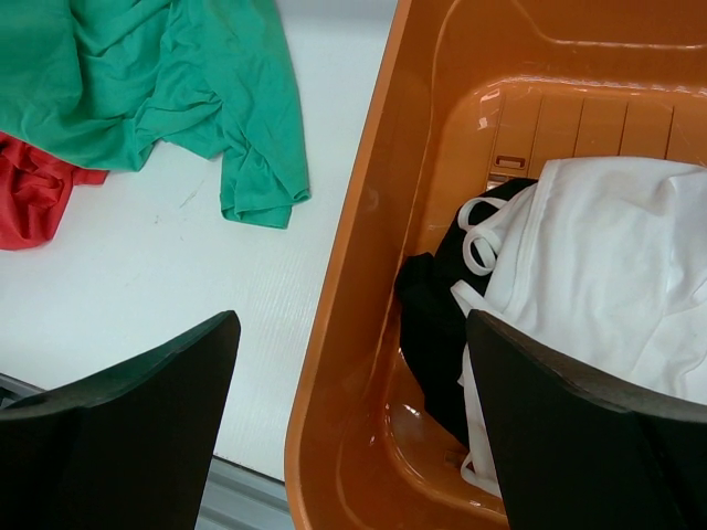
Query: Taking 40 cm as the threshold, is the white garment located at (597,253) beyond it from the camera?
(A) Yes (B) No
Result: (B) No
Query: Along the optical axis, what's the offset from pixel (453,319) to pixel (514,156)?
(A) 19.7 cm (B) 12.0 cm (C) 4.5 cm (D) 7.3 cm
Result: (D) 7.3 cm
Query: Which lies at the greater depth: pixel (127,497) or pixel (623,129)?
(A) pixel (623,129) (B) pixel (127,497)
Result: (A) pixel (623,129)
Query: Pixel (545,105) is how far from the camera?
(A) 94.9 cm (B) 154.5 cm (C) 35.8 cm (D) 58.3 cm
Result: (C) 35.8 cm
